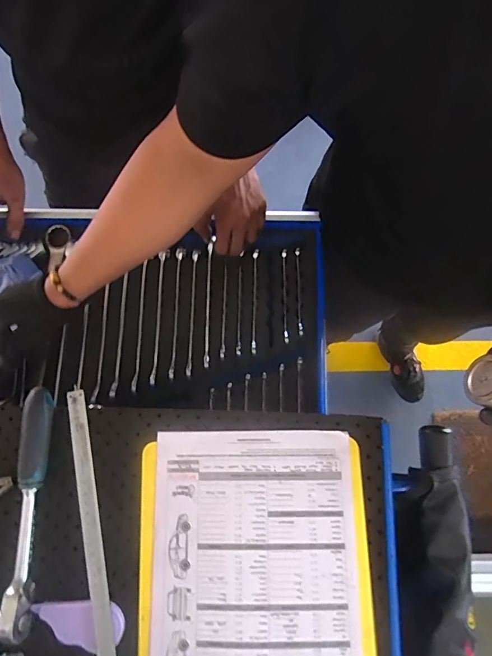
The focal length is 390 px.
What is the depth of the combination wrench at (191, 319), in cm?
62.6
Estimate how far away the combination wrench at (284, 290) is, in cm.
63.3
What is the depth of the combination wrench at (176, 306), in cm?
62.3
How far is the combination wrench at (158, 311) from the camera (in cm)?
61.8
